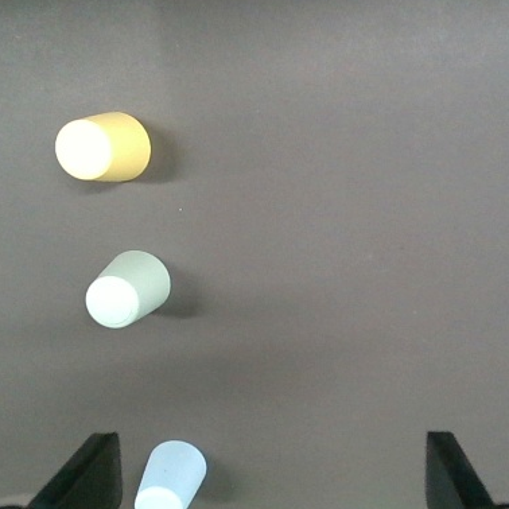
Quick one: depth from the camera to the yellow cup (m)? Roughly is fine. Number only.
0.50

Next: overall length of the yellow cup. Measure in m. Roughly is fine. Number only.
0.10

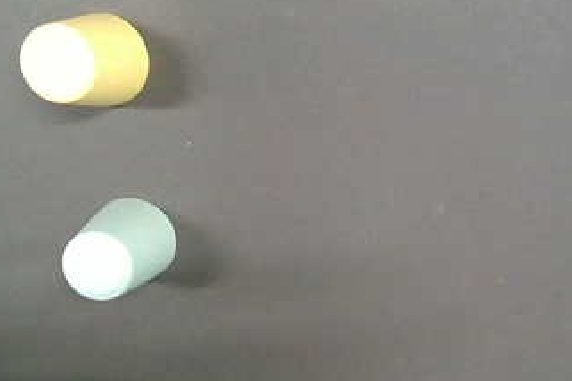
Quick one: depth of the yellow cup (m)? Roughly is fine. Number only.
0.49

